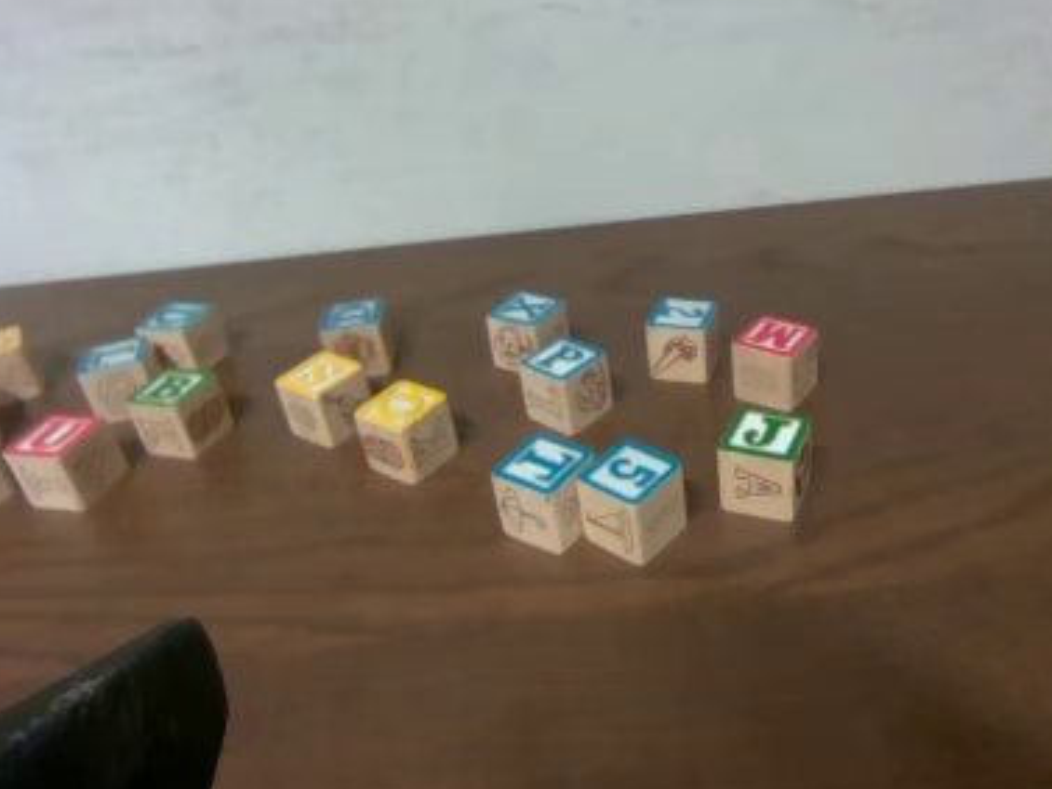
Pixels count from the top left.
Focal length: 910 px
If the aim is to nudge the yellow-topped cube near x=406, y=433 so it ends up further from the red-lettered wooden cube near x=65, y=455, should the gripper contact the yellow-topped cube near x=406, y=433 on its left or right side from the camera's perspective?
left
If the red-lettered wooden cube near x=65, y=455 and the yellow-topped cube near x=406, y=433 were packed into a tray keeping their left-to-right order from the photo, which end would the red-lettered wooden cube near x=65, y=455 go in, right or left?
left
